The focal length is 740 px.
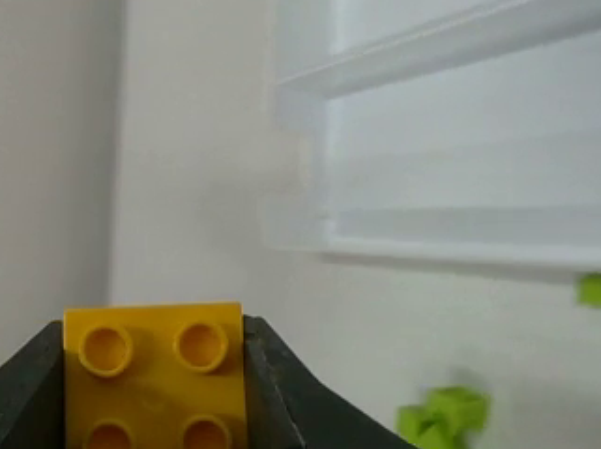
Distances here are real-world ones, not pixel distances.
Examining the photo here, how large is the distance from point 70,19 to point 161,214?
26.6cm

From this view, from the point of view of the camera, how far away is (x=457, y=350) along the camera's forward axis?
29.9cm

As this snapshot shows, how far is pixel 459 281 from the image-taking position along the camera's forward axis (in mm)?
300

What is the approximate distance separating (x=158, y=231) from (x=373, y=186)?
27.5cm

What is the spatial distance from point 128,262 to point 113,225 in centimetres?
6.0

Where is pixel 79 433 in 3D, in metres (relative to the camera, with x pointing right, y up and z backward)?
(-0.037, -0.035, -0.120)

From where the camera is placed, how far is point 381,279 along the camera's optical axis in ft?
1.114

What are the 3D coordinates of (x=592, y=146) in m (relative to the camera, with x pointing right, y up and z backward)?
(0.091, 0.024, -0.249)

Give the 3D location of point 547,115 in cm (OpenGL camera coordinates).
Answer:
(8.2, 3.7, -26.5)

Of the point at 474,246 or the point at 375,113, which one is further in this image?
the point at 375,113

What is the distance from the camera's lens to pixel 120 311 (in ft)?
0.420

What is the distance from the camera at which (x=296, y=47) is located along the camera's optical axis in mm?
366

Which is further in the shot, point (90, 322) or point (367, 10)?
point (367, 10)

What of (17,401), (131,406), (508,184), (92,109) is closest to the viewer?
(17,401)

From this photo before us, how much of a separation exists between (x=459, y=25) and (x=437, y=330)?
12.0cm

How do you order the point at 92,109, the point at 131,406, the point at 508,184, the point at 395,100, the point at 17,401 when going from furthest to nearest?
the point at 92,109, the point at 395,100, the point at 508,184, the point at 131,406, the point at 17,401

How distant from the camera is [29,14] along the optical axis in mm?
687

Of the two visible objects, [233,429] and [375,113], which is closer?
[233,429]

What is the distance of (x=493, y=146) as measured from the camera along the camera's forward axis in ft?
0.934

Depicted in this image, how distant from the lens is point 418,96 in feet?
1.055

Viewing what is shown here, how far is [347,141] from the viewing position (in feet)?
1.194

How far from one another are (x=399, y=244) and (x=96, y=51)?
50.2 cm

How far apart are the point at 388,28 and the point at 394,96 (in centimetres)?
3.2
